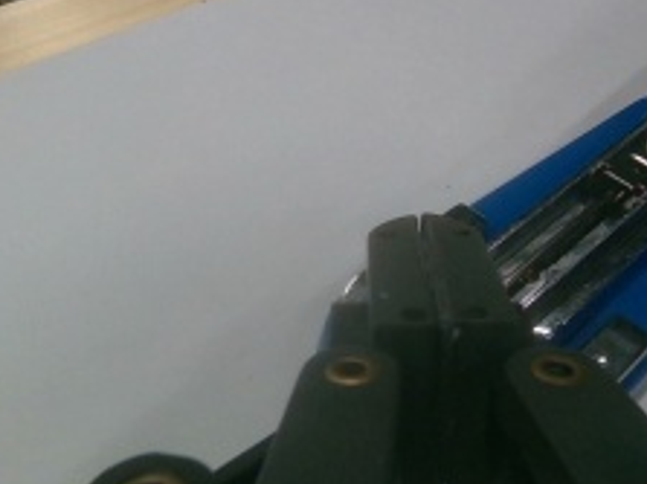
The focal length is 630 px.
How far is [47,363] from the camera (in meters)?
0.147

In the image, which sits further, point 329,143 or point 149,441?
point 329,143

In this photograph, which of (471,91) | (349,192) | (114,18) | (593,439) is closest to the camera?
(593,439)

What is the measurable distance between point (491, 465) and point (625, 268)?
6.8cm

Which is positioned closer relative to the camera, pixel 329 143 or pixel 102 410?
pixel 102 410

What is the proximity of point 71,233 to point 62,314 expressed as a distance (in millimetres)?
27

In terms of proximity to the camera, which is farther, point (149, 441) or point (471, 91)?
point (471, 91)

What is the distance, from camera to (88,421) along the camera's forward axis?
137mm

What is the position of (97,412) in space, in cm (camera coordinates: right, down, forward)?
(-4.8, 3.7, 13.8)

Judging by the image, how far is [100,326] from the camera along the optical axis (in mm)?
153

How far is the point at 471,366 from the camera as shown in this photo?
0.079 m

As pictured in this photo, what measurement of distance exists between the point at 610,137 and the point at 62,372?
14.5cm

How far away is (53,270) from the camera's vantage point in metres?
0.166

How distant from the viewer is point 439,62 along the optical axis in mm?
219

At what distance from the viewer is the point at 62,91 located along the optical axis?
8.60 inches

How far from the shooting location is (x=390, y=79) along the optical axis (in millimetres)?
214

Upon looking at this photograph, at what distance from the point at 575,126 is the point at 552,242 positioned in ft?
0.273

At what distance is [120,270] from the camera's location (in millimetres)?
164

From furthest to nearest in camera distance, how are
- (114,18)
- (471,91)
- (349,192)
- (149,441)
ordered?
(114,18), (471,91), (349,192), (149,441)

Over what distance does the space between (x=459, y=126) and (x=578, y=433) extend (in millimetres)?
147

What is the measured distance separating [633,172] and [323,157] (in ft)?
0.287

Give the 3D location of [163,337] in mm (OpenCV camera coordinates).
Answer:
(-37, 22, 150)

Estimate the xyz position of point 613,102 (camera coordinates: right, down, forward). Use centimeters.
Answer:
(9.4, -4.5, 19.9)
